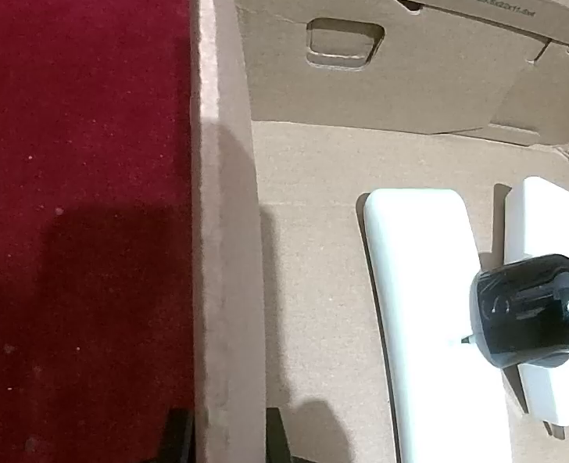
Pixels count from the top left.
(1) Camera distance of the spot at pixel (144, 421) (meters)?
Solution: 0.154 m
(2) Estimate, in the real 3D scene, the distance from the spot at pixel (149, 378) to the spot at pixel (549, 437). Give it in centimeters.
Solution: 17.0 cm
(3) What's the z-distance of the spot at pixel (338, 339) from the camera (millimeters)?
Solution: 178 mm
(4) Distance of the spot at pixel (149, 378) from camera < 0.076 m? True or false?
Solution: false
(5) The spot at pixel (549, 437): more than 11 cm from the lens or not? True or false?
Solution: true
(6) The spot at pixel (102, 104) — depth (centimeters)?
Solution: 21.7 cm
